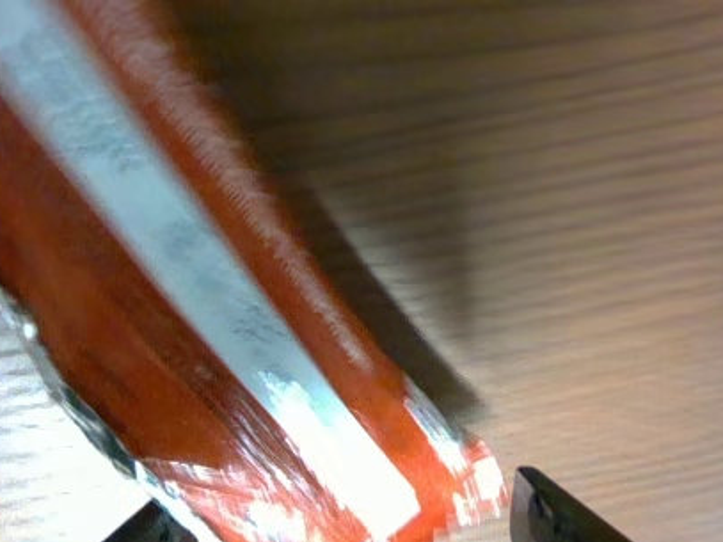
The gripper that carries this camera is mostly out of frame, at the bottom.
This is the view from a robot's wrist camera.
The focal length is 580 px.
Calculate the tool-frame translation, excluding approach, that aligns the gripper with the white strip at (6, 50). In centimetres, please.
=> The gripper should go 4.0 cm left and 7.2 cm up.
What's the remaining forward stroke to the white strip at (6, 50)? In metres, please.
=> Around 0.005 m to go.
